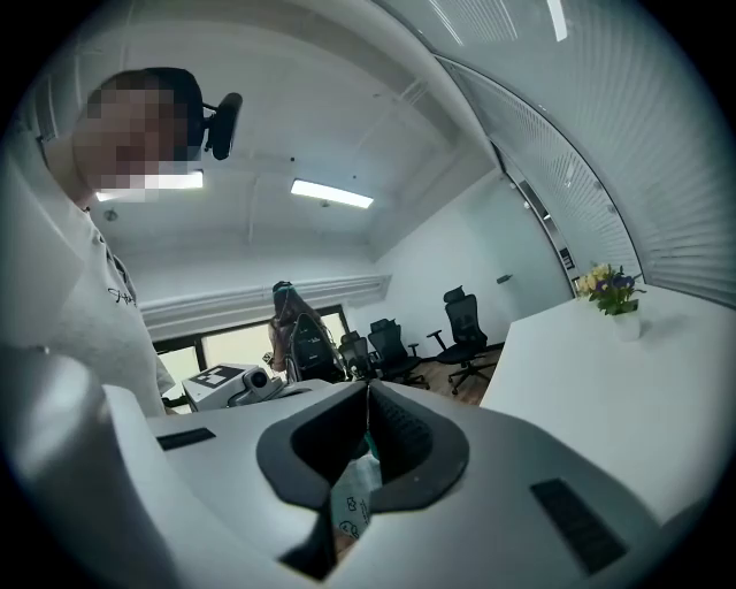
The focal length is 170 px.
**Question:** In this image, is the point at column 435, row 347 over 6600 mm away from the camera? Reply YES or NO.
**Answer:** NO.

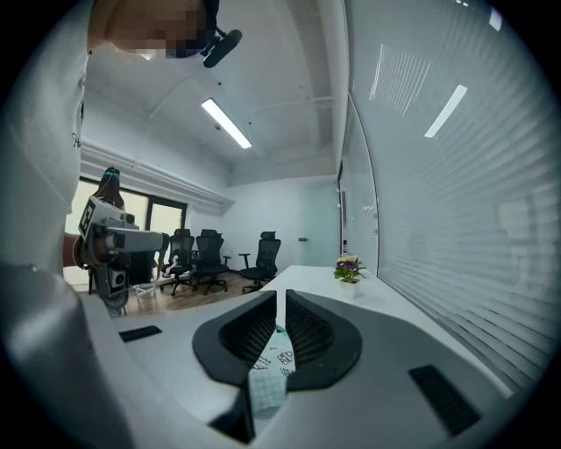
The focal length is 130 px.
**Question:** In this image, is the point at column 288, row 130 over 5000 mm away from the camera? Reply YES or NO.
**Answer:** NO.

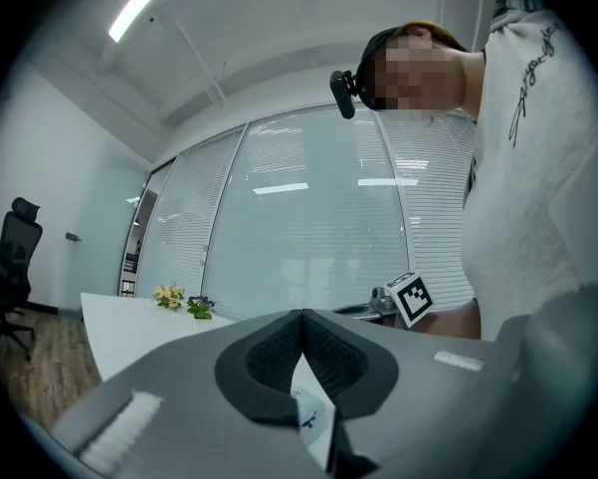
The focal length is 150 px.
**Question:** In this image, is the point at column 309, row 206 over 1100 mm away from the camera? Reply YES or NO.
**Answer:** NO.

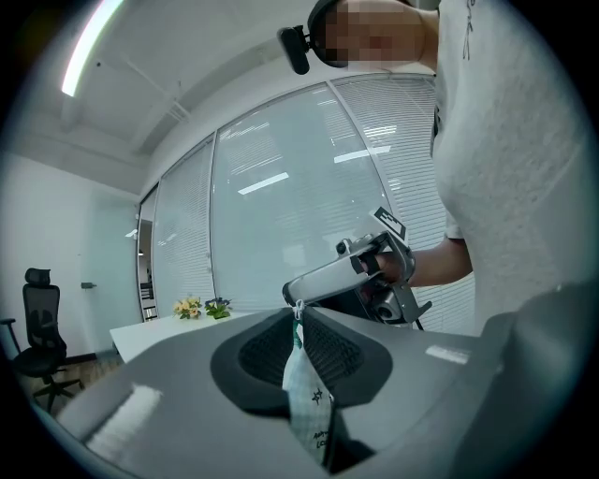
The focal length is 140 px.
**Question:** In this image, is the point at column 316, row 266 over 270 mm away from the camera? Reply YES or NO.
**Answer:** YES.

